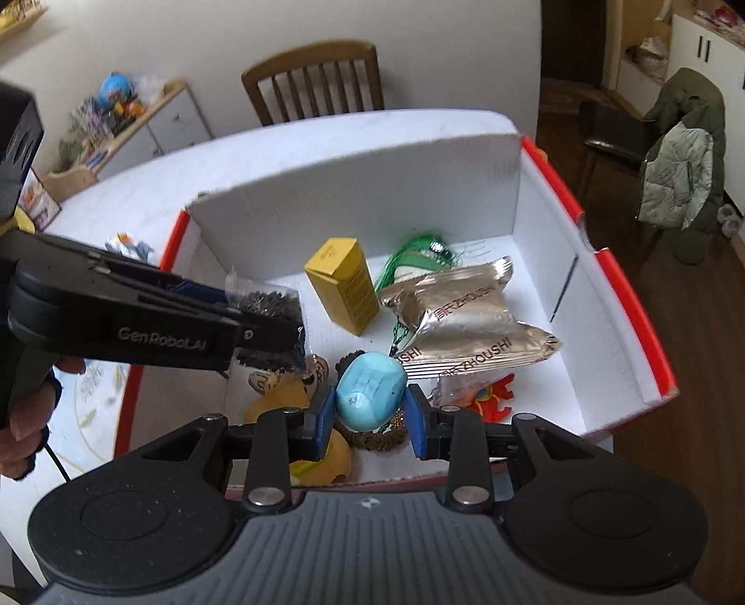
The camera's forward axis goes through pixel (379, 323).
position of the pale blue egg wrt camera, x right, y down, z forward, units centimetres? [0.0, 2.9, 12.3]
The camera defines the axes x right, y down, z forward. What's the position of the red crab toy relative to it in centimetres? [8.2, 5.7, 21.5]
